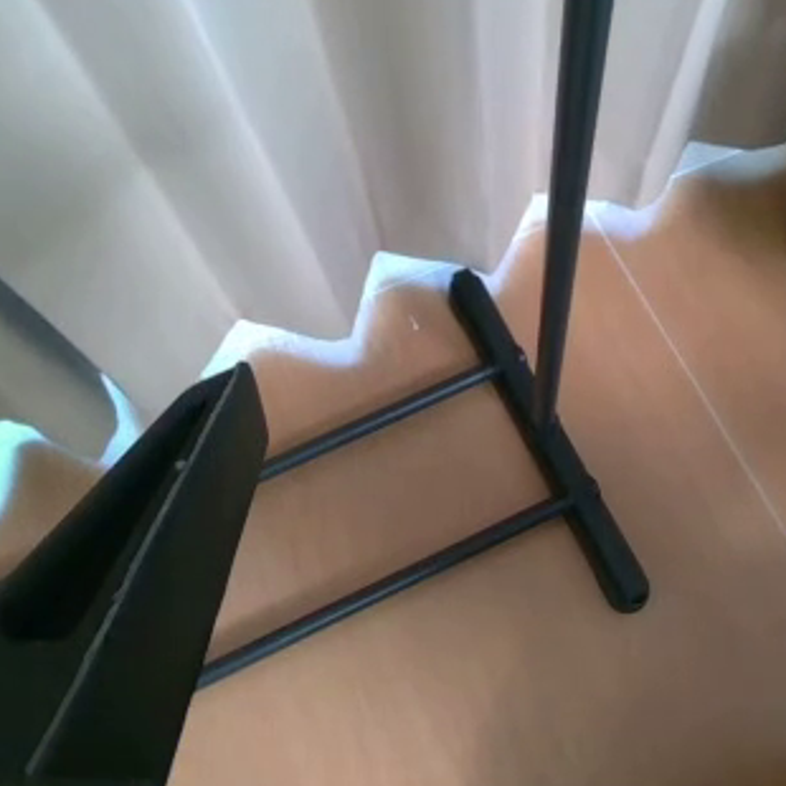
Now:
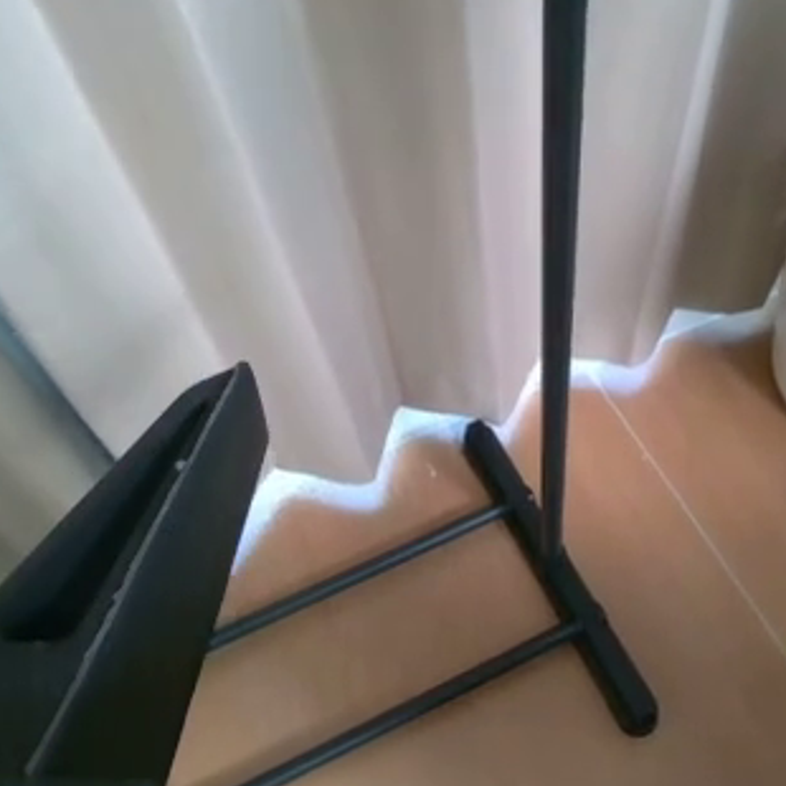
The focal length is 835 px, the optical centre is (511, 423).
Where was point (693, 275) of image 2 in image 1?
[715, 110]
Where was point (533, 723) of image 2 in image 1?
[521, 599]
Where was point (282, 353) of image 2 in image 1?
[246, 209]
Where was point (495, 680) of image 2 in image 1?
[482, 554]
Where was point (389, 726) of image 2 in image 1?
[371, 600]
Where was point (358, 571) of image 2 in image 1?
[336, 436]
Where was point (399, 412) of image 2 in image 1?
[377, 257]
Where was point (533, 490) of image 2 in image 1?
[526, 351]
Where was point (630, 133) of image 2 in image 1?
out of view
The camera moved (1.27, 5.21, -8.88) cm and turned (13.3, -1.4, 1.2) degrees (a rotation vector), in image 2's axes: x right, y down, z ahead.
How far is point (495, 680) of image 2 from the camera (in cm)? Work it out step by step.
Match in image 1: (482, 554)
Lens distortion: small
With the camera's turn undone = (482, 554) rotated by (-13.3, 1.4, -1.2) degrees = (506, 764)
Shift in y = 764 − 680 = 84 px
Pixels from centre = 764 − 423 = 341 px
Depth = (focal length × move down − pixels from centre × move ahead) ÷ shift = (835 × 5.21 − 341 × (-8.88)) ÷ 84 = (4350.35 − (-3028.08)) ÷ 84 = 7378.43 ÷ 84 = 87.8 cm
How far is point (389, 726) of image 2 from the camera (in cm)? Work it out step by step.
Match in image 1: (371, 600)
Lens distortion: small
With the camera's turn undone = (371, 600) rotated by (-13.3, 1.4, -1.2) degrees = (388, 819)
Shift in y = 819 − 726 = 93 px
Pixels from centre = 819 − 423 = 396 px
Depth = (focal length × move down − pixels from centre × move ahead) ÷ shift = (835 × 5.21 − 396 × (-8.88)) ÷ 93 = (4350.35 − (-3516.48)) ÷ 93 = 7866.83 ÷ 93 = 84.6 cm
